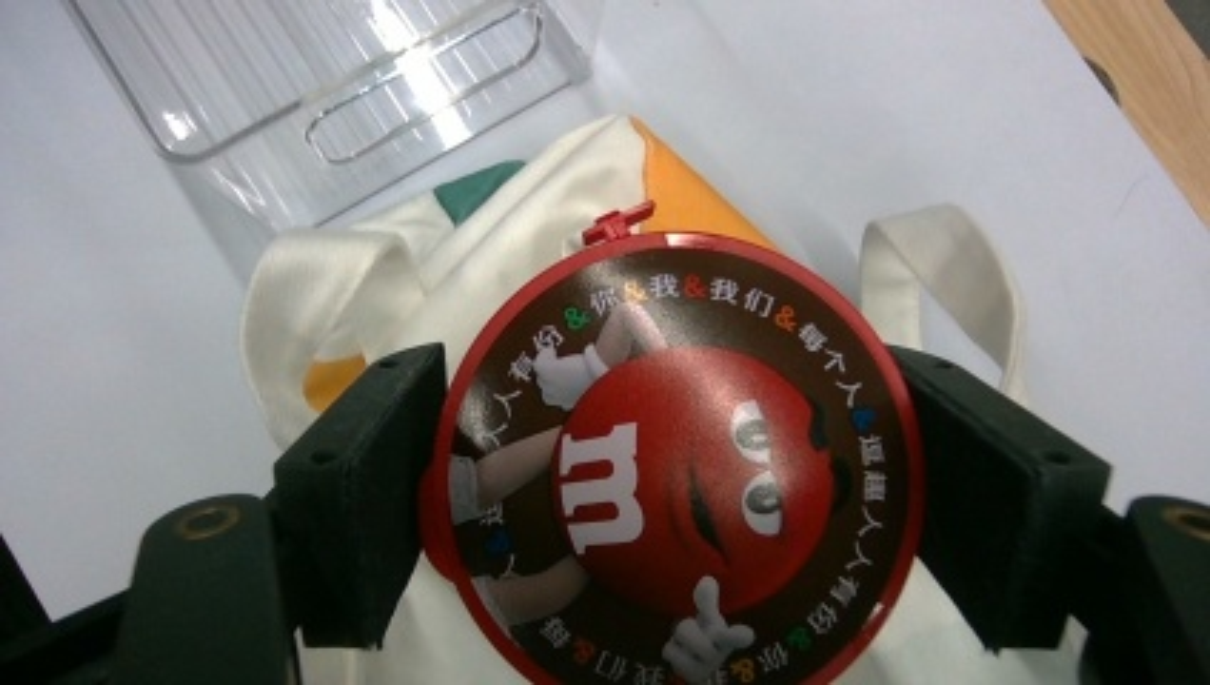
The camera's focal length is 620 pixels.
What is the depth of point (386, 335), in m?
0.19
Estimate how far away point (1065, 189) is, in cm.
29.1
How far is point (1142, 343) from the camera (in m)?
0.28
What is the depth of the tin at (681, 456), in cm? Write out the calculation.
Real span ~ 6.2 cm
Endpoints: (435, 456), (920, 456)
Apparent span = 920 - 435 = 485 px
Depth = focal length * real span / apparent span = 620 * 6.2 / 485 = 7.9 cm
